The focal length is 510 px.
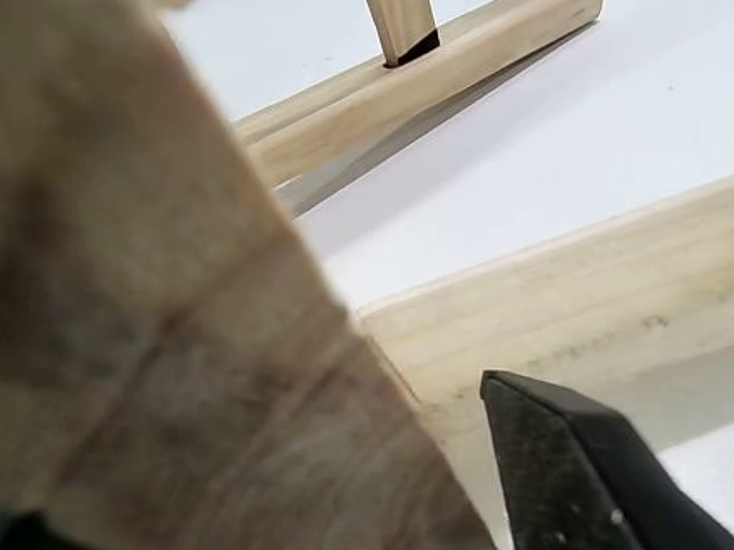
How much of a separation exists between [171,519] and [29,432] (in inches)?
0.73

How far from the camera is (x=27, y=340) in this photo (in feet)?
0.15

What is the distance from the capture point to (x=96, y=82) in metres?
0.04

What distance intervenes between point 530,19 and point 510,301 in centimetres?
19.8

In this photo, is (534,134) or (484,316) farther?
(534,134)

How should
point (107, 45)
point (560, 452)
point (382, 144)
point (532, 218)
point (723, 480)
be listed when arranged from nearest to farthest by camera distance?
point (107, 45), point (560, 452), point (723, 480), point (532, 218), point (382, 144)

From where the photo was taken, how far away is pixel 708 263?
11.6cm

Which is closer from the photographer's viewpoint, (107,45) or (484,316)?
(107,45)

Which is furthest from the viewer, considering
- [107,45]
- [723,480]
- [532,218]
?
[532,218]

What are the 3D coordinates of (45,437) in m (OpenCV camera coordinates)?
(-0.033, 0.017, 0.049)

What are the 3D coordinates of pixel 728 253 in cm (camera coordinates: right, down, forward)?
(7.9, -0.4, 11.7)

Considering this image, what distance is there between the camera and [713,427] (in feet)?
0.36

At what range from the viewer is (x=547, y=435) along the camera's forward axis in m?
0.07

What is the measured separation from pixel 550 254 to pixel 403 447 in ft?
0.26

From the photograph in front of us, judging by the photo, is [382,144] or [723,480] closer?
[723,480]

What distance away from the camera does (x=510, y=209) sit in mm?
190

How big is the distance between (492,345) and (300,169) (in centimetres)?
14.8

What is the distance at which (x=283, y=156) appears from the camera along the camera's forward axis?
0.23 metres

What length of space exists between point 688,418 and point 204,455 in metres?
0.11

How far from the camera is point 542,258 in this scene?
0.417 ft

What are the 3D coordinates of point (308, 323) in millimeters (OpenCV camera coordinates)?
(-6, 5, 55)

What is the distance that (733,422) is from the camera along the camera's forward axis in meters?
0.11

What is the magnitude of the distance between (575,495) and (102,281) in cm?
6.1
